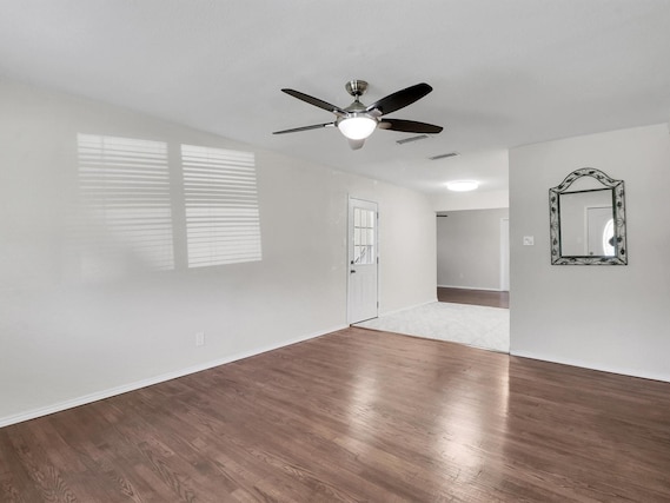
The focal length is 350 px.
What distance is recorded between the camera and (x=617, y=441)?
219cm

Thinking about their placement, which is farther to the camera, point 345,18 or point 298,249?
point 298,249

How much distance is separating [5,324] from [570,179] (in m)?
5.12

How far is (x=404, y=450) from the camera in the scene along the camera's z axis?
2.14 m

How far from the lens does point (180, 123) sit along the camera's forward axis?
3464 millimetres

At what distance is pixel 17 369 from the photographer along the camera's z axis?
104 inches

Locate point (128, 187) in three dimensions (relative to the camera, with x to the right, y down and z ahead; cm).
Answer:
(-179, -56, 315)

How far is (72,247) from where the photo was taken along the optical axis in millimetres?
2862

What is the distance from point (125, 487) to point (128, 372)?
58.5 inches

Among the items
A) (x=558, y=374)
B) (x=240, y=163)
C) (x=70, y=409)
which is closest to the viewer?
(x=70, y=409)

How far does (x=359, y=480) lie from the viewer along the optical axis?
1.89 meters

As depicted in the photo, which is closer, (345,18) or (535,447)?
(345,18)

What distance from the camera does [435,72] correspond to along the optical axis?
2.35 meters

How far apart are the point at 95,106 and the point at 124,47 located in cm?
109

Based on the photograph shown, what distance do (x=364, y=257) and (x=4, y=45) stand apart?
4.63 meters

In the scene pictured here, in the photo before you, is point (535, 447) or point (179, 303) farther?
point (179, 303)

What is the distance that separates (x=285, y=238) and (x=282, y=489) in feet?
10.1

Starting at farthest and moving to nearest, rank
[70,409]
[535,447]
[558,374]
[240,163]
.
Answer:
[240,163], [558,374], [70,409], [535,447]

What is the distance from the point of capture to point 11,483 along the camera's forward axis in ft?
6.41

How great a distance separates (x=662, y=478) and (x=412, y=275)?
5.35m

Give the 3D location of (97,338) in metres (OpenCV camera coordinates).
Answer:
(-1.96, 0.72, 2.99)

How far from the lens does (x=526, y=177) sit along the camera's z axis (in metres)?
3.95

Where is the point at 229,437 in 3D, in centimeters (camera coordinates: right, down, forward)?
(-70, 123, 236)
